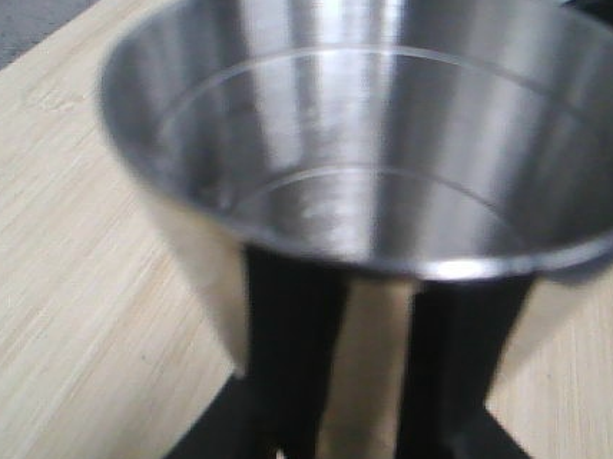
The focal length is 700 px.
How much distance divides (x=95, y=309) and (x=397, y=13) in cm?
13.8

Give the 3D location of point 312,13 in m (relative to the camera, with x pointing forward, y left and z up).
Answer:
(0.092, -0.001, 0.029)

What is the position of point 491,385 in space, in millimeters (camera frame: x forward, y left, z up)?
(68, -18, -15)

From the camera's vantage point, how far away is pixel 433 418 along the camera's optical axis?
2.71 inches

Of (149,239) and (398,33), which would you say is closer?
(398,33)

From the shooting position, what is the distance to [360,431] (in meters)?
0.071

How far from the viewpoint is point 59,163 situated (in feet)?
0.806

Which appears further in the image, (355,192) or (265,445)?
(355,192)

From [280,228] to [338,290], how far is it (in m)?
0.058

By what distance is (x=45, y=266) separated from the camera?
0.210m

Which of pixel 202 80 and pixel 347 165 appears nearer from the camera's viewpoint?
pixel 202 80

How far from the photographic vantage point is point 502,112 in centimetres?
9.6

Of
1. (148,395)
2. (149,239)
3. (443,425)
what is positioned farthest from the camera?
(149,239)

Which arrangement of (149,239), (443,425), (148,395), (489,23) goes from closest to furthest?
(443,425)
(489,23)
(148,395)
(149,239)

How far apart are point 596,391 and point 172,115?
0.547 feet

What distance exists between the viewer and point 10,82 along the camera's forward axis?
277 mm

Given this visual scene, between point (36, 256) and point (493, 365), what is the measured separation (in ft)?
0.584

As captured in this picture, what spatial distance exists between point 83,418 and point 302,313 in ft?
0.452

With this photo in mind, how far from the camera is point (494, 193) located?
4.05 inches

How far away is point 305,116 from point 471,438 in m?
0.049

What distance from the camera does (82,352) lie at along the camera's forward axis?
190mm

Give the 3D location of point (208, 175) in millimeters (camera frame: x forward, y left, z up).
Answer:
(91, 13, 7)

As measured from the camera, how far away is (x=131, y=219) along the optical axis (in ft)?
0.755
